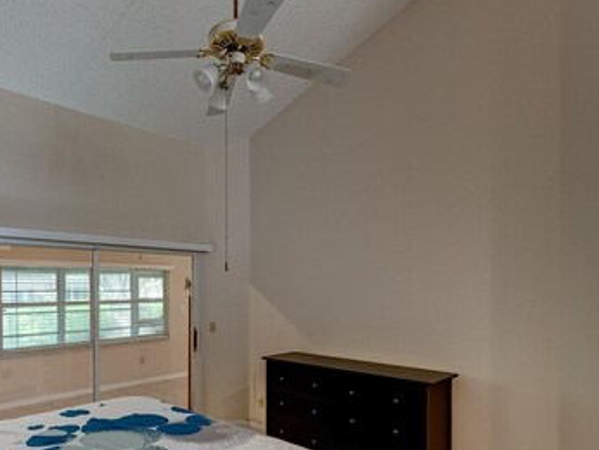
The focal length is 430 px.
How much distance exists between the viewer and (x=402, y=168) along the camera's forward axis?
12.2ft

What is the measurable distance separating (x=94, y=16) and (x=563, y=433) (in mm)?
4014

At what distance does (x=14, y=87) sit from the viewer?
10.7ft

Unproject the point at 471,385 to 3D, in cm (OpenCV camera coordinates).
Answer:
(120, 117, 314)

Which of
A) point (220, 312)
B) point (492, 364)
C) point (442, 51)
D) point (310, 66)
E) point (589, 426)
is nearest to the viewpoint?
point (310, 66)

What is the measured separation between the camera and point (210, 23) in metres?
3.40

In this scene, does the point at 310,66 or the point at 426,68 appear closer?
the point at 310,66

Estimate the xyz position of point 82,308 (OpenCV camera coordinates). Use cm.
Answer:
(-206, 79, 375)

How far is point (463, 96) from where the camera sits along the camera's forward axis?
3.48 metres

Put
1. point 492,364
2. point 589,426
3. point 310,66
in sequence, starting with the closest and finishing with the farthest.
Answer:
point 310,66
point 589,426
point 492,364

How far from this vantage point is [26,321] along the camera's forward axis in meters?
3.55

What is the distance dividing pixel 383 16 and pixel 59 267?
3498mm

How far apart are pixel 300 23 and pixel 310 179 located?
51.0 inches

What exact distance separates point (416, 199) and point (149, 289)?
2837mm

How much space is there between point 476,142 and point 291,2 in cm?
166

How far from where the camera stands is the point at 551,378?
9.38ft

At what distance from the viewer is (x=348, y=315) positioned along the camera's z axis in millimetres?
3842

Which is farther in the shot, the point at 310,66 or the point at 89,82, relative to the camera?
the point at 89,82

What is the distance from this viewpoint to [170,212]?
4324mm

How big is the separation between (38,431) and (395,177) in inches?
122

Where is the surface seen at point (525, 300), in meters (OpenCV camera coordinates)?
(1.44, 0.53, 3.01)

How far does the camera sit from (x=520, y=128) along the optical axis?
3200 millimetres

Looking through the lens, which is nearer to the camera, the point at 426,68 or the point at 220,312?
the point at 426,68
